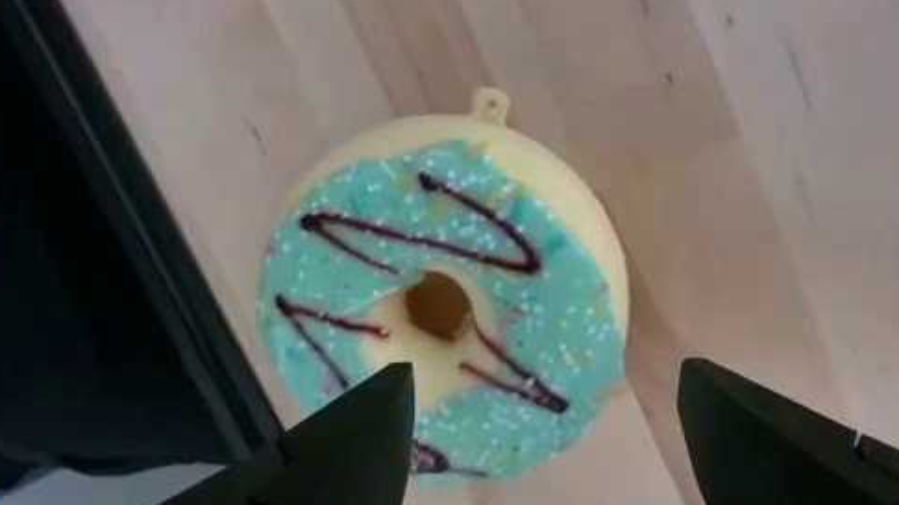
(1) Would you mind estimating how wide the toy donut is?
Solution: 0.079 m or so.
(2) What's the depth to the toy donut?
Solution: It's roughly 0.118 m from the lens.
